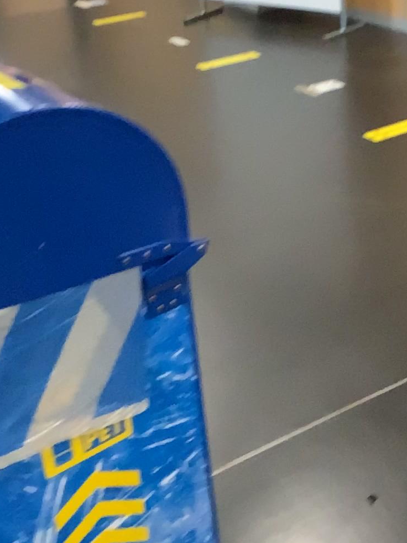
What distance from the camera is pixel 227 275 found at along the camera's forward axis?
2855 millimetres

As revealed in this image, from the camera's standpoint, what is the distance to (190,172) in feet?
12.1

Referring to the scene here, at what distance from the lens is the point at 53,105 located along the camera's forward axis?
1060 mm

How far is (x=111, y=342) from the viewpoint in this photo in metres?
1.17

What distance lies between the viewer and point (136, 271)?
45.4 inches

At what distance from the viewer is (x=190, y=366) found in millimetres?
1274

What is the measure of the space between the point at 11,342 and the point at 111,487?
0.30 metres

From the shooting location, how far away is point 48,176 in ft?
3.32

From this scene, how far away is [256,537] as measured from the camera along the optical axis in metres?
1.90

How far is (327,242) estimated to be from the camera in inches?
118

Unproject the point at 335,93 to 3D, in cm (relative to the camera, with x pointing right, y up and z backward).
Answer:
(65, 87, -426)

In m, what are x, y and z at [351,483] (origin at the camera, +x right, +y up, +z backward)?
(0.33, -0.46, -2.00)

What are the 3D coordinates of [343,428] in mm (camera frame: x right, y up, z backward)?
(340, -379, -2178)
